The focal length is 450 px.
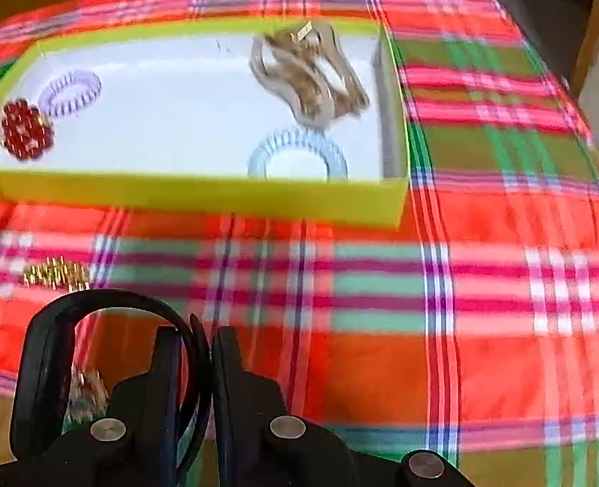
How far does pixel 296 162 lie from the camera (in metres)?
0.249

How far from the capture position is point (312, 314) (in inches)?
7.79

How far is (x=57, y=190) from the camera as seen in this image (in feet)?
0.734

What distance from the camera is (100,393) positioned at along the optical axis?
172 millimetres

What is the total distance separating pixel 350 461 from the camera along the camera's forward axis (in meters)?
0.075

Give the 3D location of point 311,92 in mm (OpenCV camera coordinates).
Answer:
(10, -88, 254)

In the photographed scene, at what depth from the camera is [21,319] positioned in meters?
0.194

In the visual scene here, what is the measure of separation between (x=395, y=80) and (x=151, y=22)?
0.248 m

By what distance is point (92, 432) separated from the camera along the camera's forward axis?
0.237ft

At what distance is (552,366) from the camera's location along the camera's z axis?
180 millimetres

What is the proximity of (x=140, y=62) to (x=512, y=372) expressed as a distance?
323mm

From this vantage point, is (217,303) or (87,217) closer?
(217,303)

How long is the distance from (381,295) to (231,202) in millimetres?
86

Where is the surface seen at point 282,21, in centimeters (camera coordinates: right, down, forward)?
(-0.5, -15.5, 28.9)

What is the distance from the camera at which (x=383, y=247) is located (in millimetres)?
217

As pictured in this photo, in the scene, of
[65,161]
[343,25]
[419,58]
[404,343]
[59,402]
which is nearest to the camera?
[59,402]

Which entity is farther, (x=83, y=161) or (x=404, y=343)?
(x=83, y=161)

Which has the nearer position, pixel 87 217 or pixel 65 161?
pixel 87 217

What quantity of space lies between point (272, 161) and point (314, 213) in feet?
0.158

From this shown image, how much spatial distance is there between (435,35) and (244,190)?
236 mm

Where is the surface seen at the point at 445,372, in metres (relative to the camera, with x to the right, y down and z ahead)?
(0.065, 0.055, 0.182)

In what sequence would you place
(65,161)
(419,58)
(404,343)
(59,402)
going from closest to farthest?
(59,402)
(404,343)
(65,161)
(419,58)

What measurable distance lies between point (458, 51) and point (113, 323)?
0.312 m
